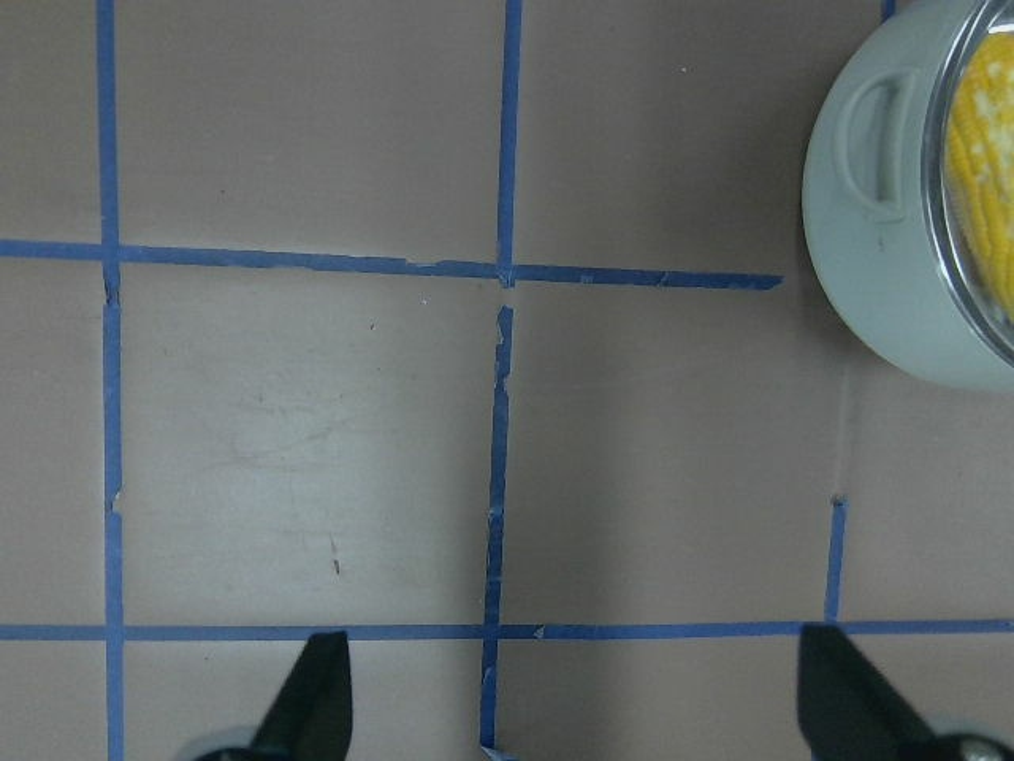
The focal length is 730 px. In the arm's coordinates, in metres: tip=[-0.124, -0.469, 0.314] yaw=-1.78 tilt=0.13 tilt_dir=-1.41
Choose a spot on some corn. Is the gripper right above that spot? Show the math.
Corn: at (979, 127)
Spot straight below the gripper: (477, 440)
Offset right in the image ≈ 0.269 m
Offset up in the image ≈ 0.173 m
Image right, in the arm's axes = (cos(yaw), sin(yaw)) = (cos(-1.78), sin(-1.78)) = (-0.208, -0.978)
Image up, in the arm's axes = (-sin(yaw), cos(yaw)) = (0.978, -0.208)
Move = offset right × image right + offset up × image up = 0.269 × (-0.208, -0.978) + 0.173 × (0.978, -0.208) = (0.113, -0.299) m
New position = tip + move = (-0.124, -0.469) + (0.113, -0.299) = (-0.011, -0.768) m
Distance to move = √(0.113² + (-0.299)²) = 0.320 m
Lined up (within 0.02 m)? 0.320 ≥ 0.02, so no
